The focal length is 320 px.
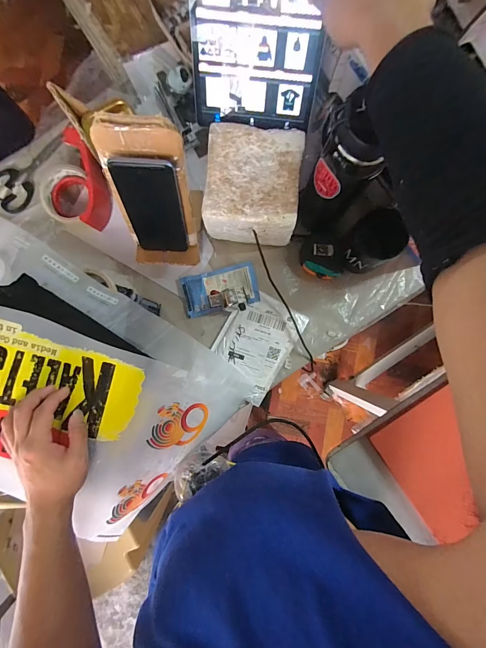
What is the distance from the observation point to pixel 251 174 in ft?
1.606

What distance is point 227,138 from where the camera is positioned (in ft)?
1.617

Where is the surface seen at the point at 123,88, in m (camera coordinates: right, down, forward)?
(-0.214, -0.415, 0.612)

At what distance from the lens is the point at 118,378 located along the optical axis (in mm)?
429

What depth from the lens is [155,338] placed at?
50.9cm

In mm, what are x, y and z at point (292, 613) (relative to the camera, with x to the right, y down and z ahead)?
(32, 188, 189)

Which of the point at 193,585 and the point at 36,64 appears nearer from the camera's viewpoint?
the point at 193,585

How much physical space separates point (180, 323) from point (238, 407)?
0.622ft

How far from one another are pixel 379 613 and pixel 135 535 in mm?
964

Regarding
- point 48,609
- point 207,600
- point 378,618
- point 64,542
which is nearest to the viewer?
point 378,618

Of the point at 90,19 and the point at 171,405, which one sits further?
the point at 90,19

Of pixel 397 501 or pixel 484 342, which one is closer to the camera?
pixel 484 342

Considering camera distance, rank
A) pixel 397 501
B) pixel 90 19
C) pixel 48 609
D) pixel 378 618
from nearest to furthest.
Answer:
pixel 378 618 → pixel 48 609 → pixel 397 501 → pixel 90 19

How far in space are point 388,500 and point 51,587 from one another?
452mm

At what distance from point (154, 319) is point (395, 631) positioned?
1.515 feet

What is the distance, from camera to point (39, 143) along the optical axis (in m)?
0.622

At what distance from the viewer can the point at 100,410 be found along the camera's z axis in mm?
426

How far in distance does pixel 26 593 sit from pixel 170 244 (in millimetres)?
483

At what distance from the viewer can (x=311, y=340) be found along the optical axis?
0.594 metres

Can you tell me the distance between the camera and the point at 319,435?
4.414ft

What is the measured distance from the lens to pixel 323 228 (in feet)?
1.875

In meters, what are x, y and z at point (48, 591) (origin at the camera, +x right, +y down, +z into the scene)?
(-0.216, 0.297, 0.326)

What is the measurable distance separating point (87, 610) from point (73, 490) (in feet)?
0.444
